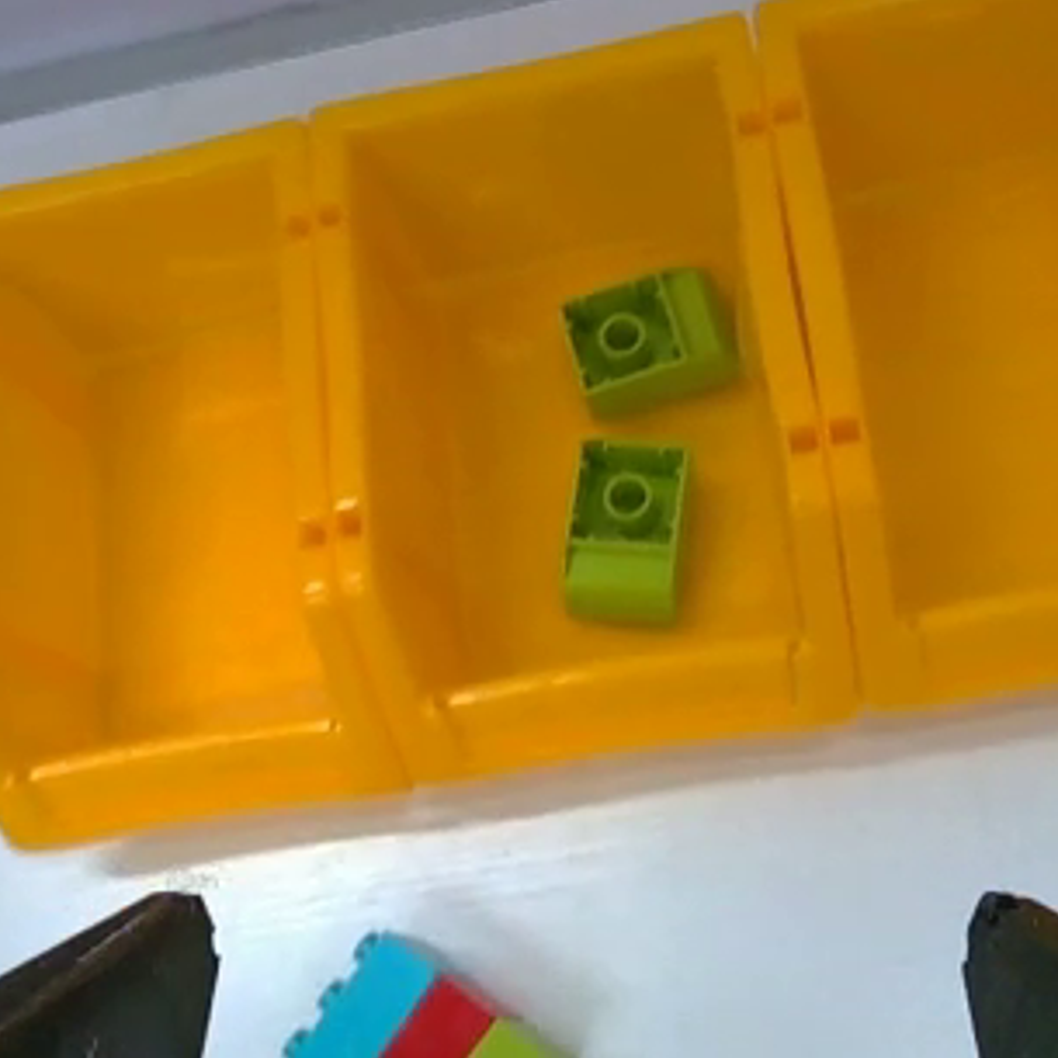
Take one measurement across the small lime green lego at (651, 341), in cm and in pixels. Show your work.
Physical size ≈ 3.5 cm
Endpoints: (634, 283), (668, 399)
Size in pixels = √((668 − 634)² + (399 − 283)²) = 121 px
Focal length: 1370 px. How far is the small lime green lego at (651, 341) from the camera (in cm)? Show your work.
Distance from the camera = focal length × physical size ÷ size in pixels = 1370 × 3.5 ÷ 121 = 39.6 cm
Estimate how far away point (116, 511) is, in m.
0.43
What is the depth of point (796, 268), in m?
0.33
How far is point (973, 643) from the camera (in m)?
0.33
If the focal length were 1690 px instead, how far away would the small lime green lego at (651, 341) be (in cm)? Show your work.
Distance from the camera = focal length × physical size ÷ size in pixels = 1690 × 3.5 ÷ 121 = 48.9 cm
